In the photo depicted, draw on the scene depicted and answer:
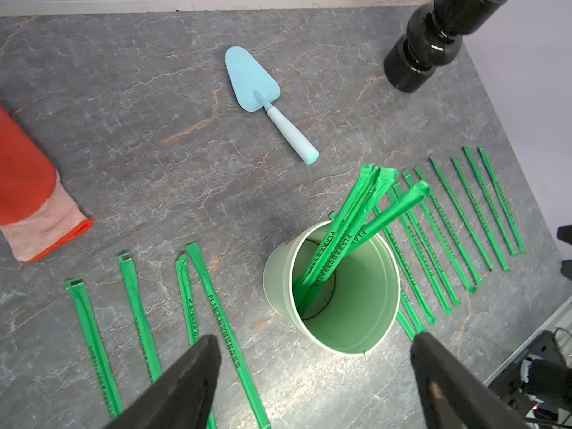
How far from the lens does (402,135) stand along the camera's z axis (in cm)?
44.3

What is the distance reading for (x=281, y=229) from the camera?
0.357m

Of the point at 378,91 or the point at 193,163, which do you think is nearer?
the point at 193,163

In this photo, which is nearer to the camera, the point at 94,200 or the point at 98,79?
the point at 94,200

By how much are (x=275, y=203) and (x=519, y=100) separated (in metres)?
0.605

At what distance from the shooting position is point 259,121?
38.4cm

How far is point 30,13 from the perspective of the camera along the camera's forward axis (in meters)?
0.345

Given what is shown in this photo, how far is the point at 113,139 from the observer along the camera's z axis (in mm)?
335

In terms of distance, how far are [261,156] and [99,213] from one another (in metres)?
0.211

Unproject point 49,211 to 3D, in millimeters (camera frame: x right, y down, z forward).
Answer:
(-262, -4, 301)

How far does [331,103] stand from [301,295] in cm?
31.3

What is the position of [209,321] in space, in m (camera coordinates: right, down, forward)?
(-0.093, 0.125, 0.315)

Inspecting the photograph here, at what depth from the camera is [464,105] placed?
501 millimetres

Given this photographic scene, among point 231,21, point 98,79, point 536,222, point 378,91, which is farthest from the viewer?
point 536,222

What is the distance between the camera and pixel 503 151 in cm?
50.1

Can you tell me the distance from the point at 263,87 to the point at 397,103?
0.266 m

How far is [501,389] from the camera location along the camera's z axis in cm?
37.3
